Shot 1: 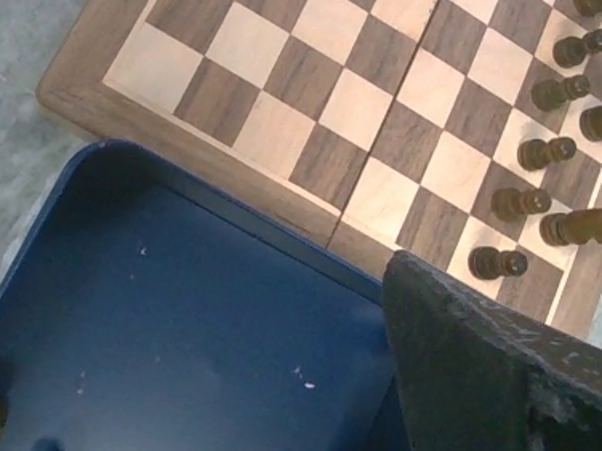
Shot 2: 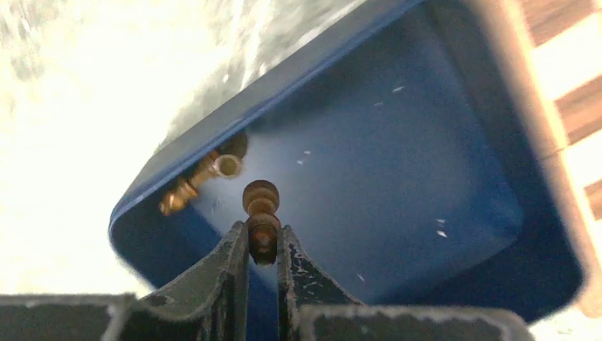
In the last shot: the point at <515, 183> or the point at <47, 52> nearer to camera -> The point at <47, 52>
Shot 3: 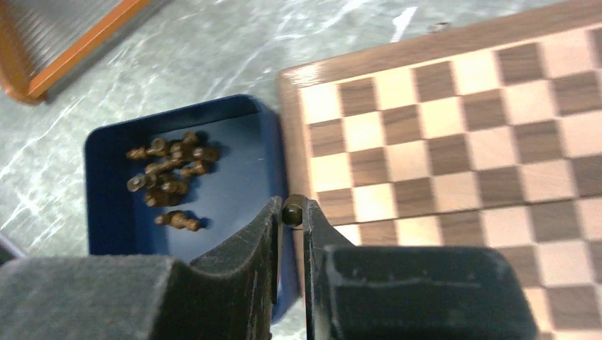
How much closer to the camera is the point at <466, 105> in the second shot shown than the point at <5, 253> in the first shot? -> 7.3 centimetres
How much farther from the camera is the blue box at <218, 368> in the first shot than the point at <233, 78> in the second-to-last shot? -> 11.4 centimetres
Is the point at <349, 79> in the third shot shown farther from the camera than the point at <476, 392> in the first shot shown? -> Yes
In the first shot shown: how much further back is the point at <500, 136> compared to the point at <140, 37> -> 6.5 centimetres
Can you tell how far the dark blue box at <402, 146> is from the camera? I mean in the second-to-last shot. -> 22.2 centimetres
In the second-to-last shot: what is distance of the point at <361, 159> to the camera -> 22.5 centimetres
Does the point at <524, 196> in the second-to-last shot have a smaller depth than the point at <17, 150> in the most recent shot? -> Yes
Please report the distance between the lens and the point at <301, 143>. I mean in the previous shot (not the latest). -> 21.8 centimetres
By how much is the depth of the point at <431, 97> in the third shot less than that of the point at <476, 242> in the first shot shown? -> 10.2 centimetres
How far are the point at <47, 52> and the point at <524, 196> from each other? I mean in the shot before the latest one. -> 27.2 centimetres
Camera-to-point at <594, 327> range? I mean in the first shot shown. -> 40.0 centimetres
